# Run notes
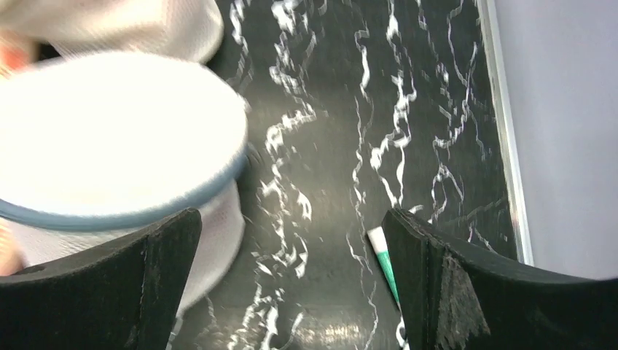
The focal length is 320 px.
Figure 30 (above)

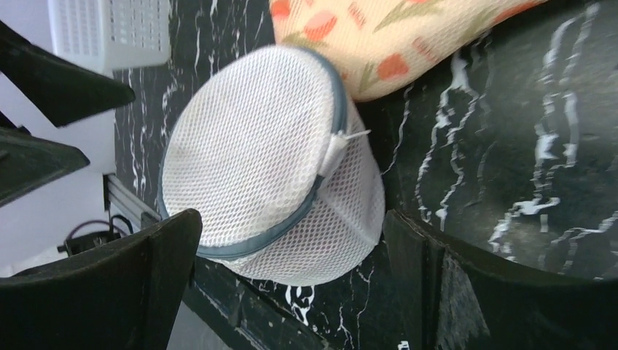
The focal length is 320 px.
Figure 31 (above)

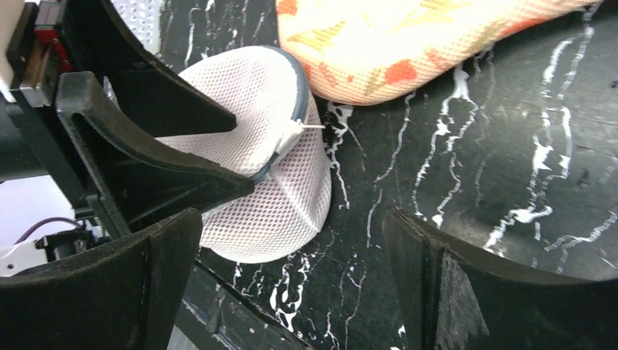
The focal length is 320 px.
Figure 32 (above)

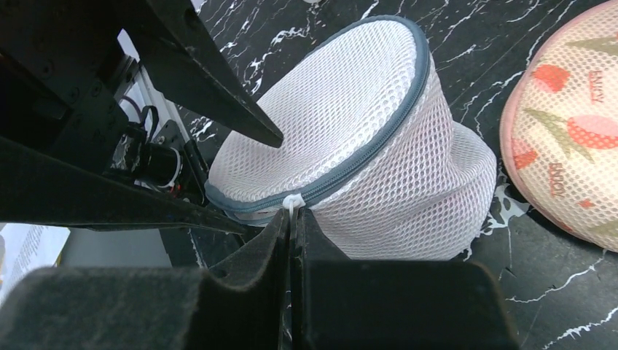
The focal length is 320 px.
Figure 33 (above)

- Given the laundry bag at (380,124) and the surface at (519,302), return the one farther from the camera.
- The laundry bag at (380,124)
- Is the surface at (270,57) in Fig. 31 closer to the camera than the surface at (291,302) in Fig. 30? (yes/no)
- Yes
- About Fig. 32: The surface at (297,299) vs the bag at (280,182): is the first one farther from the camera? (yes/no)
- Yes
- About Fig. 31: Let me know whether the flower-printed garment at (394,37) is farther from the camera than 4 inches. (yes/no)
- Yes
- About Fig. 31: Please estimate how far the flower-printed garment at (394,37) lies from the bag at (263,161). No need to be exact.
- Approximately 4 inches
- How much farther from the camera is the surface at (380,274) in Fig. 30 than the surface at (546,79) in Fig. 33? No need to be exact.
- 4 inches
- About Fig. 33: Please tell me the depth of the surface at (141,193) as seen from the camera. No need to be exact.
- Approximately 5 inches
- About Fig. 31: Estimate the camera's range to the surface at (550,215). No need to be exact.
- Approximately 8 inches
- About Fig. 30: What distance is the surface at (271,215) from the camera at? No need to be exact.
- Approximately 12 inches
